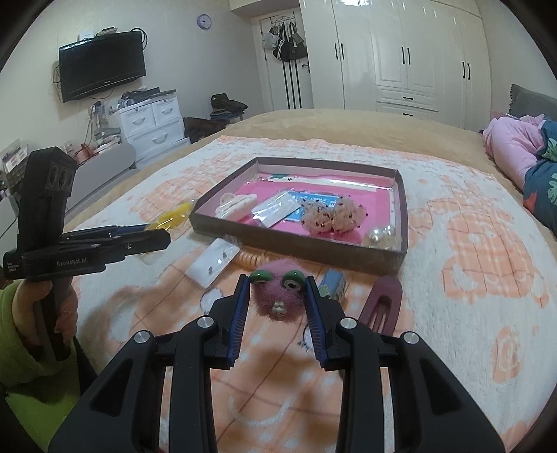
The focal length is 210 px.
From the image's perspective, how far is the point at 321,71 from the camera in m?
2.03

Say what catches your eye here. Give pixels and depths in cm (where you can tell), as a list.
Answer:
- pink floor (273, 187): 40.6 cm
- small blue box (332, 284): 18.0 cm
- maroon hair clip (381, 307): 16.5 cm
- white earring card (214, 261): 23.2 cm
- orange spiral tie (252, 260)

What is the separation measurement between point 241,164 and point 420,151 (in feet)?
1.85

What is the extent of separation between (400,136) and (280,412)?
3.019 ft

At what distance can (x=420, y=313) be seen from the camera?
162 millimetres

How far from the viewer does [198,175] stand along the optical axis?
504mm

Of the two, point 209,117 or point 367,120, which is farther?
point 209,117

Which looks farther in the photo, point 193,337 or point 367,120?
point 367,120

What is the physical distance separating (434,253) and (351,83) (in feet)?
8.44

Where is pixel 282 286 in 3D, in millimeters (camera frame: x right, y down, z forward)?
(3, 32, 115)

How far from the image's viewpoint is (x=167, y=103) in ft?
4.29

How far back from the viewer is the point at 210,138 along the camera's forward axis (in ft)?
3.03

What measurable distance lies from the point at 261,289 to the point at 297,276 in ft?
0.07

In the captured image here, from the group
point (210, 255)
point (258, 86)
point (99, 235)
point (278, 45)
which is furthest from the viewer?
point (258, 86)

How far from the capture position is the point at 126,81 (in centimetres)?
107.8

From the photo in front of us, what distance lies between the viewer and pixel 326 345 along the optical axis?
0.226 feet

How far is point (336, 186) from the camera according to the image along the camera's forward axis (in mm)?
380

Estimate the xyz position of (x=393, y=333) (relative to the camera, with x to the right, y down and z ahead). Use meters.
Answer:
(0.105, 0.094, 0.154)
